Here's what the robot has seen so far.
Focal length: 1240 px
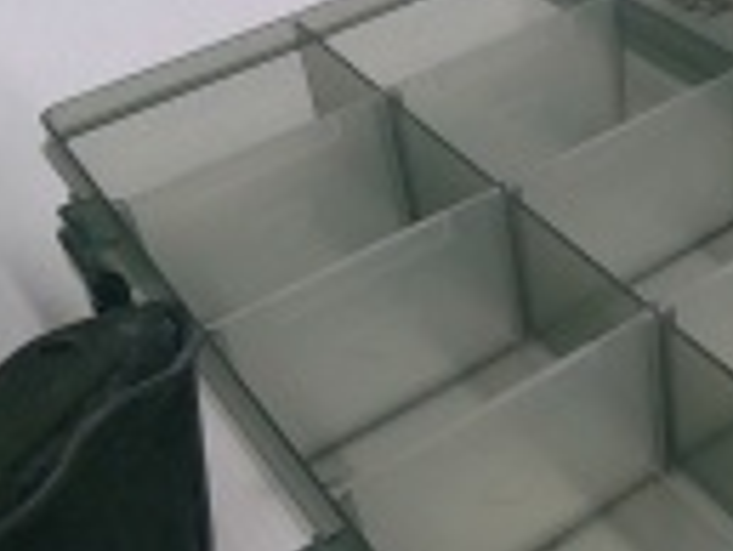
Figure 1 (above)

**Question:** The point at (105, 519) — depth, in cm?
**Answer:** 7.8

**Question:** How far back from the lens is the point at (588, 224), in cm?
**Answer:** 25.9

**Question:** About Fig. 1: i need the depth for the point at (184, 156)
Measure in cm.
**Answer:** 30.9

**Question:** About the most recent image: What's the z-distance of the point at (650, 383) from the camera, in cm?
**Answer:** 21.3

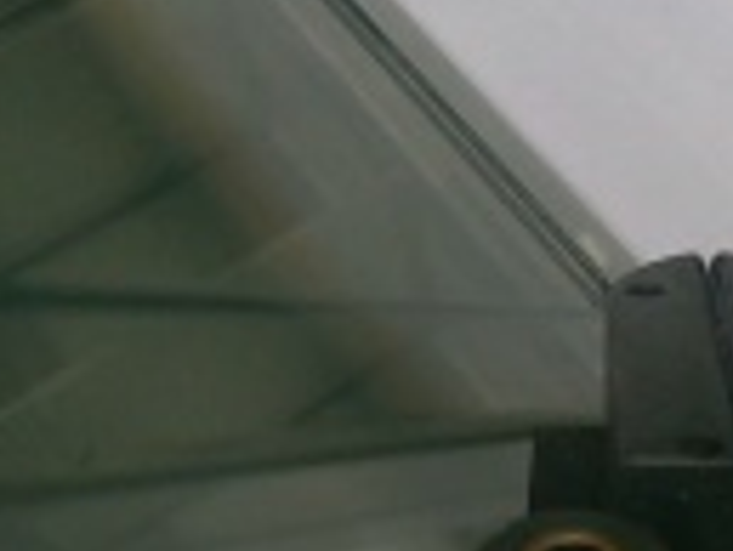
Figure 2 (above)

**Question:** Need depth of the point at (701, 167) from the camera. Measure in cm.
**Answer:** 20.0

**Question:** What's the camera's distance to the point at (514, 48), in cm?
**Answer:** 21.7

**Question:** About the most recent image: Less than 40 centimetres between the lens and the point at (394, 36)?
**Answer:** yep

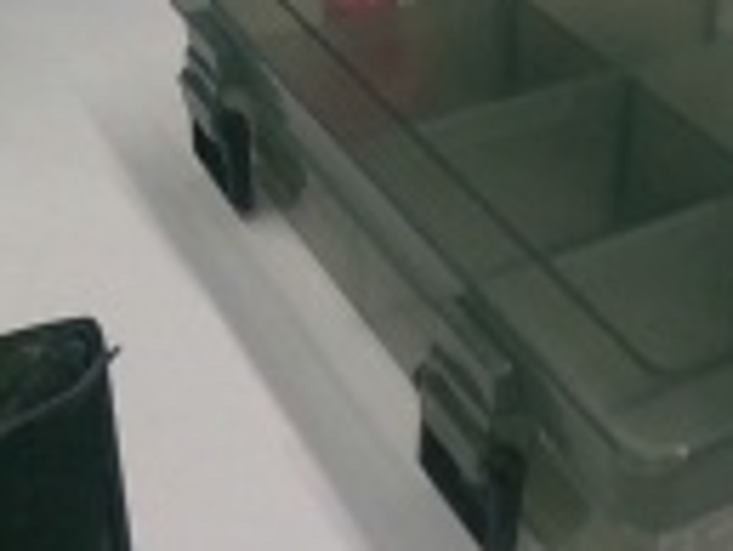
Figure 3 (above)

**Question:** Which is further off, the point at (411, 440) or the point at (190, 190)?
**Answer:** point at (190, 190)

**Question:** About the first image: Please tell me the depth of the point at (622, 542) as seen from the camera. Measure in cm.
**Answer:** 22.0

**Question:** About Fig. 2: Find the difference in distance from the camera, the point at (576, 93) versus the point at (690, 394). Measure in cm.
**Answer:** 12.7

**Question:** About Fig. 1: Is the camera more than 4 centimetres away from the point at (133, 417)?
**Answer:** yep

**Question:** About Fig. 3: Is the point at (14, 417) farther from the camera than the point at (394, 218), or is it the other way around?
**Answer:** point at (394, 218)

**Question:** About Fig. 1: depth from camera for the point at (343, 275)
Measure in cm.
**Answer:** 23.4

